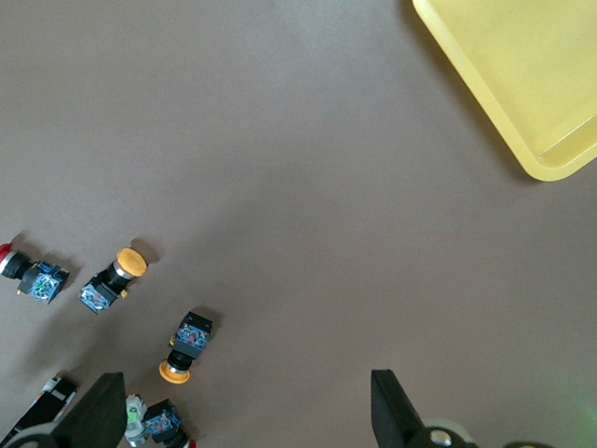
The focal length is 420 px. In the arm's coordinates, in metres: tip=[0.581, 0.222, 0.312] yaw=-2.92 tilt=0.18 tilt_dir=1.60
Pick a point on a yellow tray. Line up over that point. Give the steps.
Yellow tray: at (533, 57)
Spot straight below the gripper: (273, 197)
Error right in the picture ~ 0.266 m
Error up in the picture ~ 0.145 m
Picture right, in the arm's axes = (cos(yaw), sin(yaw)) = (cos(-2.92), sin(-2.92)) = (-0.976, -0.220)
Picture up, in the arm's axes = (-sin(yaw), cos(yaw)) = (0.220, -0.976)
Move = error right * picture right + error up * picture up = 0.266 * (-0.976, -0.220) + 0.145 * (0.220, -0.976) = (-0.228, -0.200) m
New position = tip + move = (0.581, 0.222) + (-0.228, -0.200) = (0.353, 0.022) m
Distance to move = sqrt((-0.228)**2 + (-0.200)**2) = 0.303 m
Lined up to begin with (within 0.02 m)? 0.303 >= 0.02, so no
